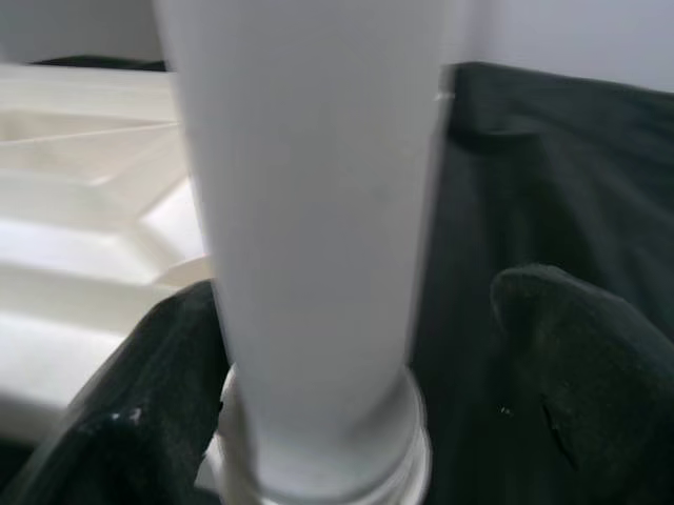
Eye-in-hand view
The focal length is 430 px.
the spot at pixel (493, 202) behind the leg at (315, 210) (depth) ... 21 centimeters
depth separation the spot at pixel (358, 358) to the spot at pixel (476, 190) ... 21 centimeters
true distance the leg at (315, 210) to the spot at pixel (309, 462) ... 5 centimeters
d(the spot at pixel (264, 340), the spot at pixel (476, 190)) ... 24 centimeters
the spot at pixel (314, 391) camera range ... 7 centimeters
